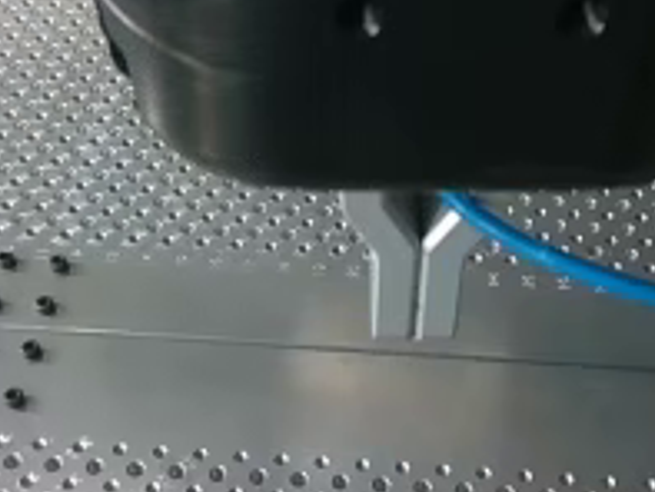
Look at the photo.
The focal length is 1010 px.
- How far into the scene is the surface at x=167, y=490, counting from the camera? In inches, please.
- Roughly 19.0 in
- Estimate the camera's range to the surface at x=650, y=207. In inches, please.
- Roughly 24.1 in
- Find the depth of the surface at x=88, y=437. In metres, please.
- Roughly 0.503 m
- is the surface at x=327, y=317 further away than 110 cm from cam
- No
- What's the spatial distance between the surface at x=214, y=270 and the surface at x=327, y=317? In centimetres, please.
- Roughly 7.2 cm
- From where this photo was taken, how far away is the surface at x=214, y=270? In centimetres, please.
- Roughly 57.6 cm
